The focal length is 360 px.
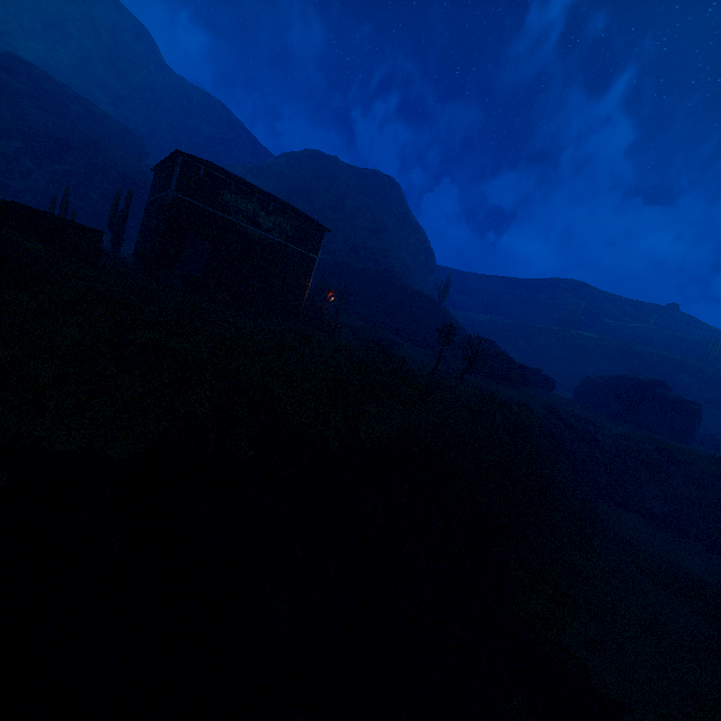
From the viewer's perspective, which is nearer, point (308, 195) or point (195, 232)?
point (195, 232)

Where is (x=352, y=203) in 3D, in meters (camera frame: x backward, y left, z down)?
(-58.53, 1.37, -25.52)

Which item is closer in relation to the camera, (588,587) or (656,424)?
(588,587)

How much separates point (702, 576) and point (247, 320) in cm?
2638

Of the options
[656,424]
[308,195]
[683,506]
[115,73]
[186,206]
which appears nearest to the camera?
[186,206]

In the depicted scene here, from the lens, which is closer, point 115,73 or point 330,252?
point 330,252

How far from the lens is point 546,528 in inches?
604

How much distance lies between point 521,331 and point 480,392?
55353mm

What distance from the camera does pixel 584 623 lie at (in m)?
11.7

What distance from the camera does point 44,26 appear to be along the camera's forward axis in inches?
2662

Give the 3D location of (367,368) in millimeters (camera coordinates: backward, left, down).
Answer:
(-17359, -353, 407)

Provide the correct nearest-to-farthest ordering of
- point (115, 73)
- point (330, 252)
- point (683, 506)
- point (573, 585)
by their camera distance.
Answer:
point (573, 585)
point (683, 506)
point (330, 252)
point (115, 73)

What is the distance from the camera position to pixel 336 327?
27.9 m

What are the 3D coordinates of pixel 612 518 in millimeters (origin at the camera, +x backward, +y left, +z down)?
(-22828, -15944, 10023)

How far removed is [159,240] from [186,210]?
308 cm

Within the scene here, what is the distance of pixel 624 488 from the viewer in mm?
25641

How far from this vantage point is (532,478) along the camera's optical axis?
55.1 feet

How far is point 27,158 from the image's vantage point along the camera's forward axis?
123 feet

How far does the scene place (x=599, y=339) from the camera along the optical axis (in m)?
61.2

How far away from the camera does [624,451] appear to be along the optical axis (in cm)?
2828

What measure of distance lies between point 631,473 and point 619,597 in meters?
16.6

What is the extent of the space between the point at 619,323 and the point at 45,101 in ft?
343

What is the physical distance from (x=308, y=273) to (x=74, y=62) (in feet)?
273
